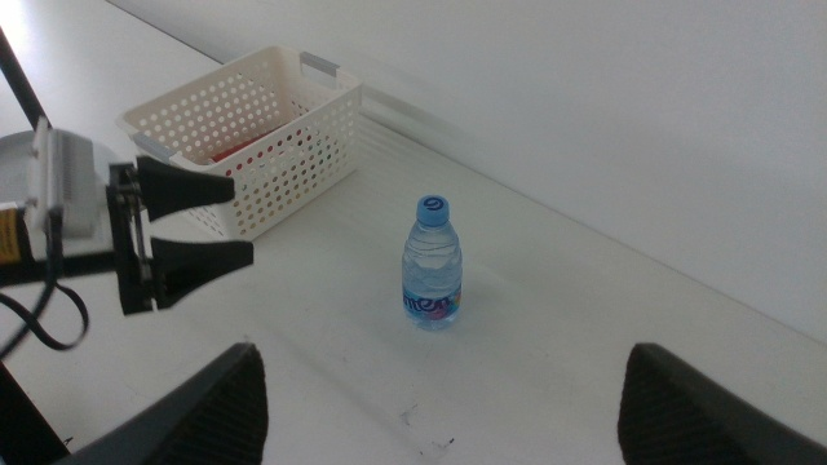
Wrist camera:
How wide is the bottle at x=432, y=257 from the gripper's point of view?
60 mm or so.
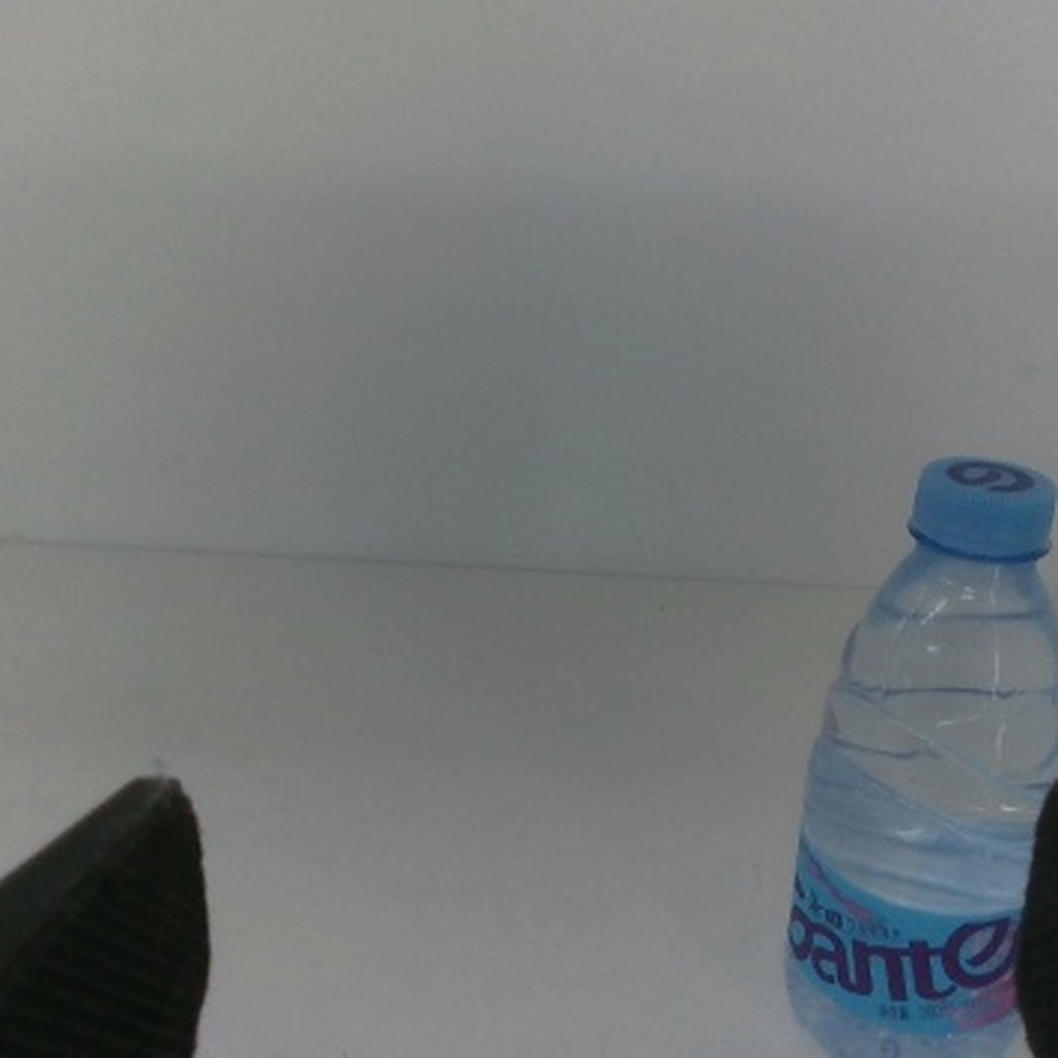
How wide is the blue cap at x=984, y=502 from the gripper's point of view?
29 mm or so.
